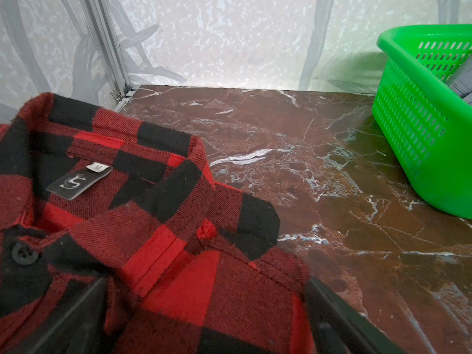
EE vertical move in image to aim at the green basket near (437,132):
up
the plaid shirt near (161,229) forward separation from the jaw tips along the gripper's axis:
2.7 cm
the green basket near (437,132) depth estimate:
18.2 cm
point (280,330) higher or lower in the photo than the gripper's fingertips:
lower
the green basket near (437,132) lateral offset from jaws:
right by 21.3 cm
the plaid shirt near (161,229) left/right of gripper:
left
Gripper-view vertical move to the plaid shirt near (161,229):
up
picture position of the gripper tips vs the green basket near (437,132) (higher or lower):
lower
